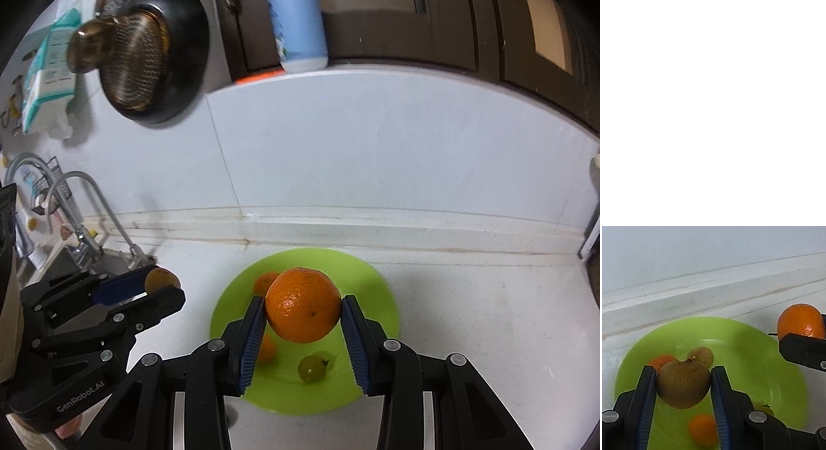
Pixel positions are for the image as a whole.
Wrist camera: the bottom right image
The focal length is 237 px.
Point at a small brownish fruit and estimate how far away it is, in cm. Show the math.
Location: (703, 355)
Edges: (691, 350), (713, 361)
Size in the image = sqrt((713 - 691)**2 + (361 - 350)**2) = 25 px
True size ~ 2.9 cm
Distance from the camera = focal length * true size / size in the image = 237 * 2.9 / 25 = 27.5 cm
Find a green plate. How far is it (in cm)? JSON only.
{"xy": [767, 355], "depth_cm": 28.7}
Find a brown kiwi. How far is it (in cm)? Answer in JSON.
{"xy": [683, 384], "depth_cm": 10.2}
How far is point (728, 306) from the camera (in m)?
0.382
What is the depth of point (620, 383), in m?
0.246
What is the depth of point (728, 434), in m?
0.070
